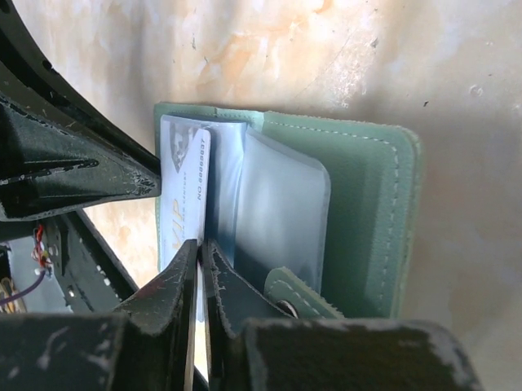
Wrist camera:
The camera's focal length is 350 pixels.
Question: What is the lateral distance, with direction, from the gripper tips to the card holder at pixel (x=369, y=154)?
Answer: 4.9 cm to the right

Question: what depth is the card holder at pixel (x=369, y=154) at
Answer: 10.0 cm

